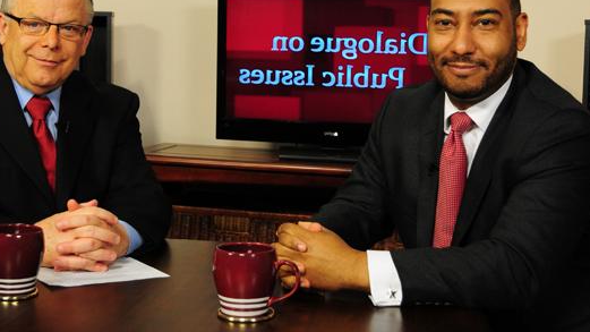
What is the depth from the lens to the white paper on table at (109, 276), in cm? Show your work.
Edges: (37, 278), (153, 267)
Actual size across the line of sight ≈ 21.3 cm
Size in pixels = √((153 - 37)² + (278 - 267)²) = 117 px
Focal length ≈ 930 px
Distance = focal length · actual size / size in pixels = 930 · 21.3 / 117 = 169.3 cm
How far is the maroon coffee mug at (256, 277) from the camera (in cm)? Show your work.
Edges: (213, 282), (299, 282)
Actual size across the line of sight ≈ 13.0 cm
Size in pixels = 299 - 213 = 86 px
Distance = focal length · actual size / size in pixels = 930 · 13.0 / 86 = 140.6 cm
